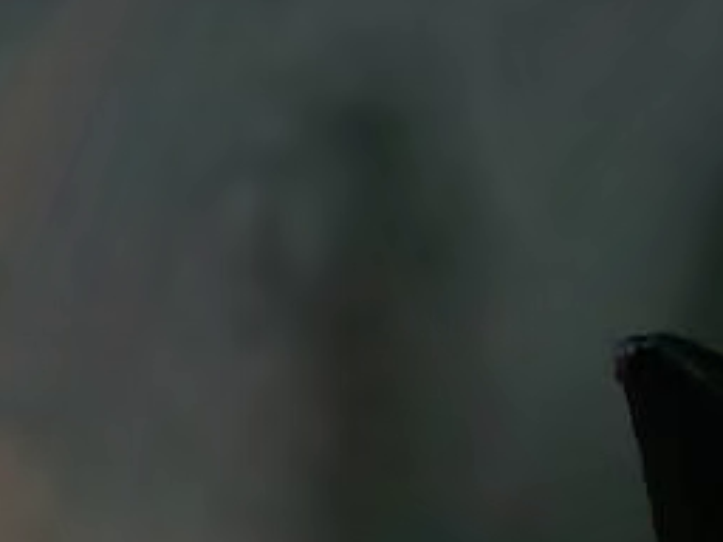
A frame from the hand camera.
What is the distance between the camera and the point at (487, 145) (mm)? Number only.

500

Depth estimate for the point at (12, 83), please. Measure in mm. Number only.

669

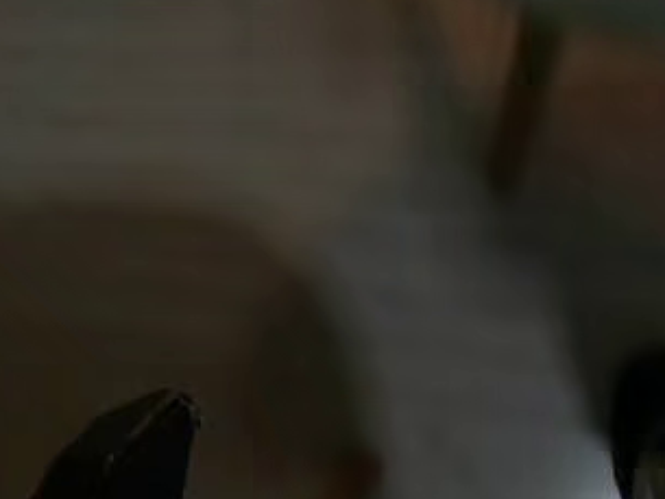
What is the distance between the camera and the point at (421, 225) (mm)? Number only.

609

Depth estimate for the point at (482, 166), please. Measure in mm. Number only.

601

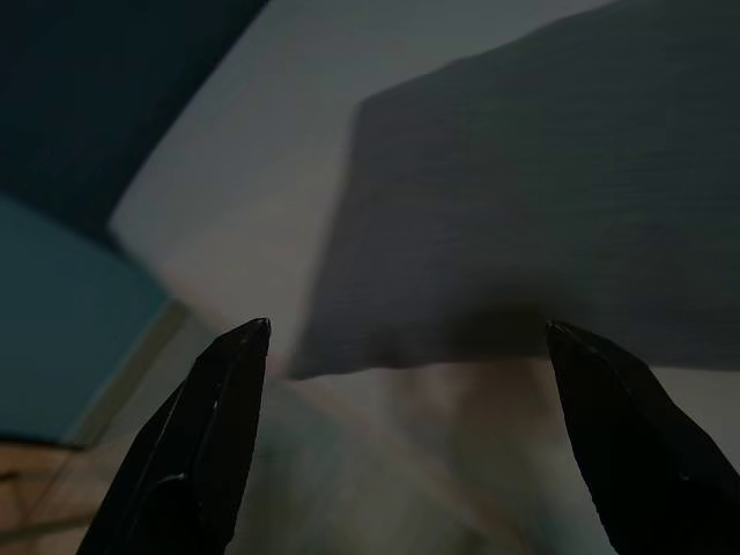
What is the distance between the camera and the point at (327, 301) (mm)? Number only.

383

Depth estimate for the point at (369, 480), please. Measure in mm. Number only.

814

